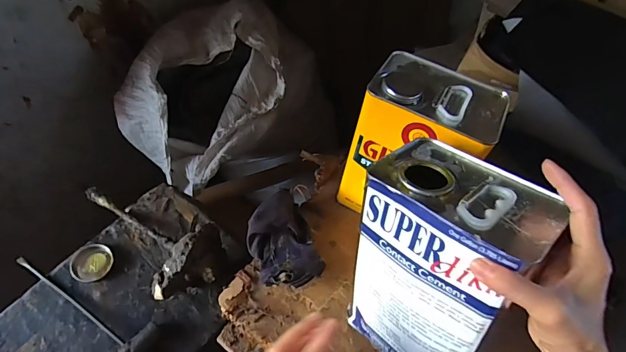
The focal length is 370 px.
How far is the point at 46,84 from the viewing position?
72.6 cm

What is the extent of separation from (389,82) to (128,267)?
1.512 ft

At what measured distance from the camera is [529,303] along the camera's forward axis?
25.7 cm

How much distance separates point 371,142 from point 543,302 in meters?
0.274

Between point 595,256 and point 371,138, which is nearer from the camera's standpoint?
point 595,256

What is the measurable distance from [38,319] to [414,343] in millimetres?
500

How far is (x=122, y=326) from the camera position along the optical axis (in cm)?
51.4

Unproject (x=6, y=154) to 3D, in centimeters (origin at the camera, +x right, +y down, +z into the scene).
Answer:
(-59.9, -4.2, 72.8)

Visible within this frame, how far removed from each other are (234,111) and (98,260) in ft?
1.249

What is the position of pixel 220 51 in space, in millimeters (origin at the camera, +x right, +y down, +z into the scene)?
(-196, -262, 786)

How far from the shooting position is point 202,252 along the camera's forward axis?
52.2 cm

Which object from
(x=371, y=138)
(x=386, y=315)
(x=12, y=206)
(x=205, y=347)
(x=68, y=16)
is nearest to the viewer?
(x=386, y=315)

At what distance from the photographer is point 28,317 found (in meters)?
0.510

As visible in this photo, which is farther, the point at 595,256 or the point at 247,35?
the point at 247,35

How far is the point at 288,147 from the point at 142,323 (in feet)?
1.804

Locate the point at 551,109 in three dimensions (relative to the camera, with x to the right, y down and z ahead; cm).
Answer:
(39.7, -11.1, 62.2)

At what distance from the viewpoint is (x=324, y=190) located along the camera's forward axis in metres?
0.620

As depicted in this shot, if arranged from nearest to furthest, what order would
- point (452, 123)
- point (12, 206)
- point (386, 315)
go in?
point (386, 315) → point (452, 123) → point (12, 206)

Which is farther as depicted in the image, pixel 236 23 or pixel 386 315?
pixel 236 23

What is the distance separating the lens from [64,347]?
0.498m

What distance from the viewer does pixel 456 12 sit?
1.299 metres

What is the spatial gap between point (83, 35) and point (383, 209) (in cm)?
72.6

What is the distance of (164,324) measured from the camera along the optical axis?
1.715ft
